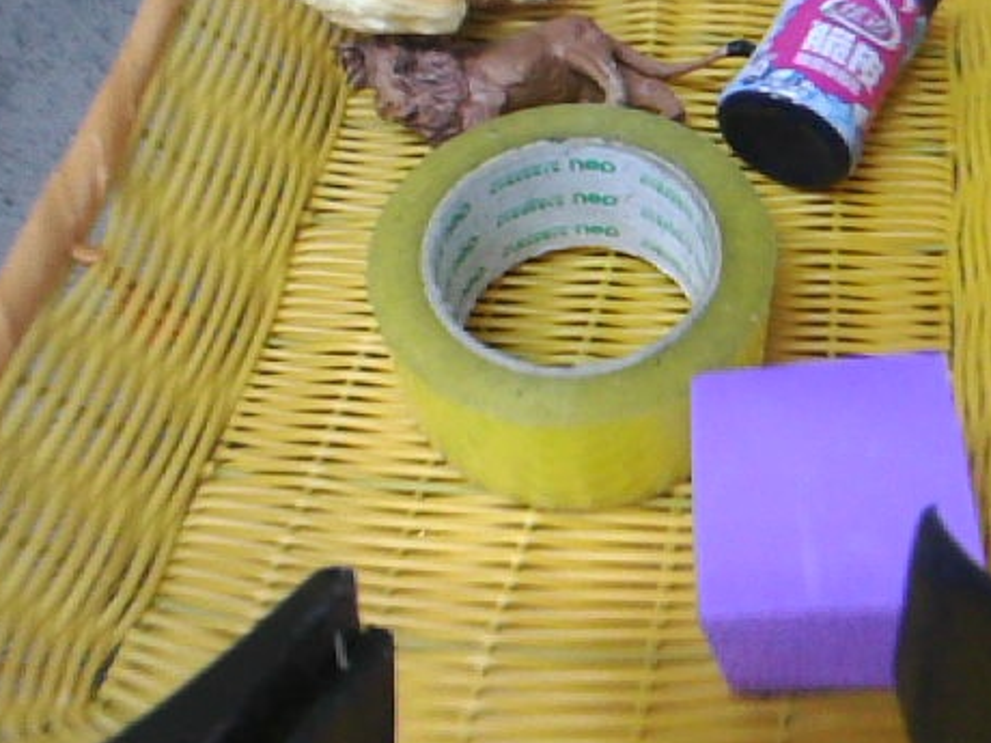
Prompt: Would it be incorrect to say the purple block seen at [832, 513] sits farther from the lens than the tape?
Response: yes

Prompt: Panning a tight window horizontally from the tape toward the purple block seen at [832, 513]: is that a pan to the left or right?
Response: right

Prompt: Which would survive longer if the image were gradually cropped from the right: the tape or the purple block seen at [832, 513]?
Response: the tape

Prompt: Tearing strips off a print of this image starting at its top, which of the tape or the purple block seen at [832, 513] is torn away first?
Response: the tape

